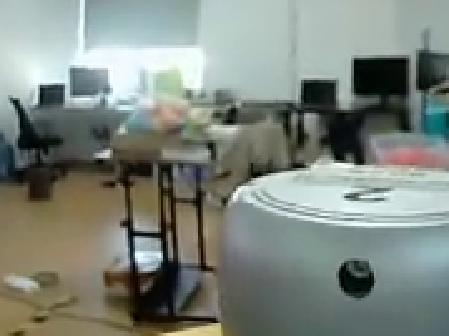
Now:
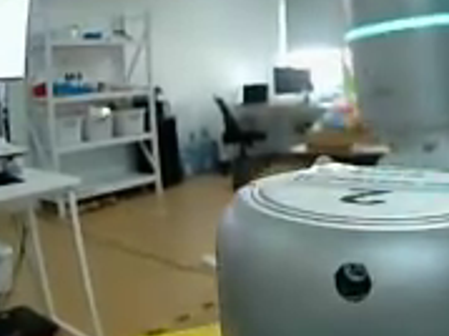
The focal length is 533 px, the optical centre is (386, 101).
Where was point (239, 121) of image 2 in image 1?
[35, 125]
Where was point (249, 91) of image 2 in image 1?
[45, 92]
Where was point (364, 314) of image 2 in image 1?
moved
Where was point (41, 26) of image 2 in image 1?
out of view
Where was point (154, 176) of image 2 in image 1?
out of view
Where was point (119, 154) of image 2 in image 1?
out of view
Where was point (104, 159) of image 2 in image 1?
out of view
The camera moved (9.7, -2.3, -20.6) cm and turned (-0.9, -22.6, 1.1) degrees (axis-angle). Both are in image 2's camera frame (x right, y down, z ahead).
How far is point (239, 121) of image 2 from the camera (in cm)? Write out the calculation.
Match in image 1: (35, 125)
Lens distortion: too large to triangulate
Depth ≈ 560.6 cm
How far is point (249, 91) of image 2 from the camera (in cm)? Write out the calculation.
Match in image 1: (45, 92)
Lens distortion: too large to triangulate
Depth ≈ 570.7 cm
